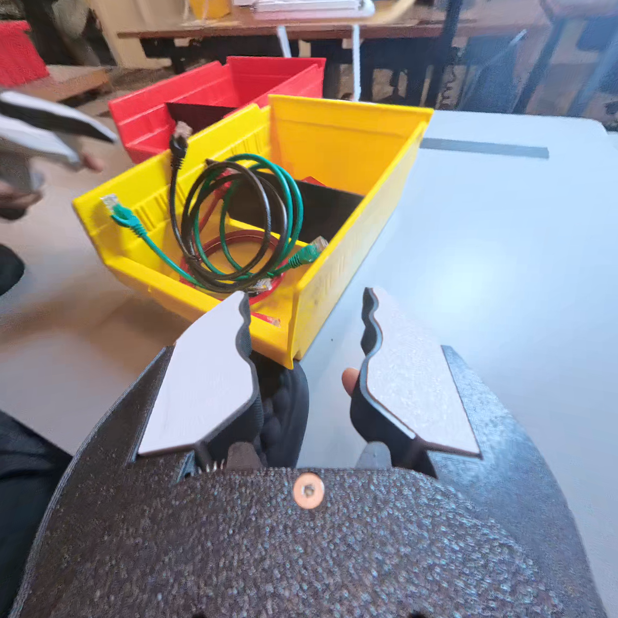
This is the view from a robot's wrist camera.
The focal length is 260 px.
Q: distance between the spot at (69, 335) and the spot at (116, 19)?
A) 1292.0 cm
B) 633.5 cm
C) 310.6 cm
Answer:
B
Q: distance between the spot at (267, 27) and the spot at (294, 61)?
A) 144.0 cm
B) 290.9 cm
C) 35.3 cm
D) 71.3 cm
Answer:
A
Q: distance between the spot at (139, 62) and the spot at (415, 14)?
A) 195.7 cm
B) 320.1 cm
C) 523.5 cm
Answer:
C
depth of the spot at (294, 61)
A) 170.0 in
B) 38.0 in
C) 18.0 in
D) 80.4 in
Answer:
C
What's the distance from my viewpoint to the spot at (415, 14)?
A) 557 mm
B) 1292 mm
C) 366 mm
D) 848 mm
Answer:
B
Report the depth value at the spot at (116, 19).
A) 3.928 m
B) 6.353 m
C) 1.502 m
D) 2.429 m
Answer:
A
